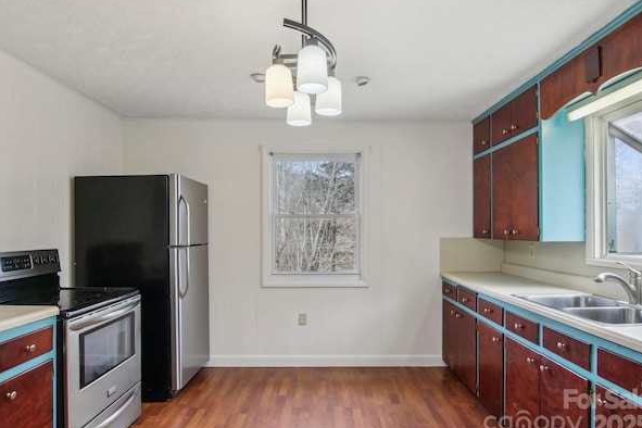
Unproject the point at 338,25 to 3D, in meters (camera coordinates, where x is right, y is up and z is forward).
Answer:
(0.09, 0.95, 2.05)

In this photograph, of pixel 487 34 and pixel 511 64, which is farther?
pixel 511 64

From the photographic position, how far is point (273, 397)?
3090 mm

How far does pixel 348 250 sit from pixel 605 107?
7.53 ft

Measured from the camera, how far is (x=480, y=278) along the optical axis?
3300 millimetres

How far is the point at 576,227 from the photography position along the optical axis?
2653 millimetres

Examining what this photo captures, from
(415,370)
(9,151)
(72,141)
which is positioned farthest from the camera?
(415,370)

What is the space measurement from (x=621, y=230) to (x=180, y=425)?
10.2 ft

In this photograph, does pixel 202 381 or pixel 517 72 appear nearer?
pixel 517 72

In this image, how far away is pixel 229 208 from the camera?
379cm

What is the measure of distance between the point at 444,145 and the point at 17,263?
3.41m

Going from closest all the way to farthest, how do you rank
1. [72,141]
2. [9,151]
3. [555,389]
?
1. [555,389]
2. [9,151]
3. [72,141]

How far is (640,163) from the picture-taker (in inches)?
92.6

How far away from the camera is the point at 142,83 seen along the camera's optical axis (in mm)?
2887

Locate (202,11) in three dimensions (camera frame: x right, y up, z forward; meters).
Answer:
(-0.56, 0.95, 1.93)

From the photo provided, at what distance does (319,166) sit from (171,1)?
7.24 ft

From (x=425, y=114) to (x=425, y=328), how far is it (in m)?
1.98

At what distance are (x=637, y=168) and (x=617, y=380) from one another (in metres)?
1.42

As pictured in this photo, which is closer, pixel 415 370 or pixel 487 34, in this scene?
pixel 487 34

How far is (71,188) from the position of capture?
3039 mm

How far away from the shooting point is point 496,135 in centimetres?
326

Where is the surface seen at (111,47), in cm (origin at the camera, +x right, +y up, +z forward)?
(-119, 94, 233)

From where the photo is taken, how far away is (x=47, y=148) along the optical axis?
2.78 metres
